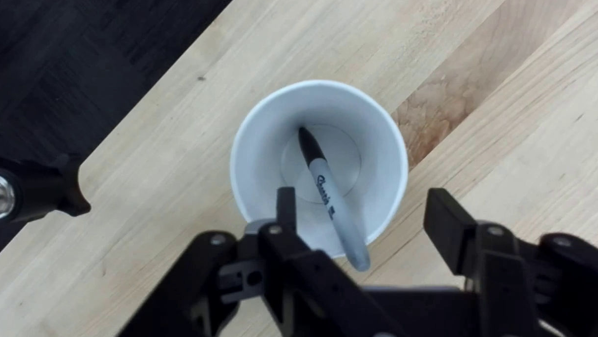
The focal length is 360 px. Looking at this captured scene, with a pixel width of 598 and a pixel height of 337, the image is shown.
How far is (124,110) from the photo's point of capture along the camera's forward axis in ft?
3.973

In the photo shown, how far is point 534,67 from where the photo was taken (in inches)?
10.69

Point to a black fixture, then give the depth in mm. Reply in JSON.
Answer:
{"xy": [29, 190], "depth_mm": 164}

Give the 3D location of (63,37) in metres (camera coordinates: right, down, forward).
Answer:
(-0.790, -0.440, 1.208)

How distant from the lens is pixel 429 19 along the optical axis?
276 mm

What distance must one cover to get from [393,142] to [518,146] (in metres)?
0.151

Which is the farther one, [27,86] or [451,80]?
[27,86]

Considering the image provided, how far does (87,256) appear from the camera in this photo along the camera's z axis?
0.304 meters

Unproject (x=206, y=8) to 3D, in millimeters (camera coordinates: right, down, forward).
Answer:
(-298, -519, 1171)

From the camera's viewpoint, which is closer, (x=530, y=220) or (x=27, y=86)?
(x=530, y=220)

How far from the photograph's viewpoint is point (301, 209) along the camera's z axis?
0.823 feet

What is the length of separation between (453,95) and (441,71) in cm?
2.1

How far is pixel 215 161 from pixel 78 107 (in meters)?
1.170

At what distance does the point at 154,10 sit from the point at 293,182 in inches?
45.26

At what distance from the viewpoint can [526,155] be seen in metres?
0.275

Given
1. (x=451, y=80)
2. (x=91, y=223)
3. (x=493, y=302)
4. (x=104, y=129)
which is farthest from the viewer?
(x=104, y=129)

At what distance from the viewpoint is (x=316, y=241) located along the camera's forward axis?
0.662 feet

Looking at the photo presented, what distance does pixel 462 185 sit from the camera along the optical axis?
0.279 metres
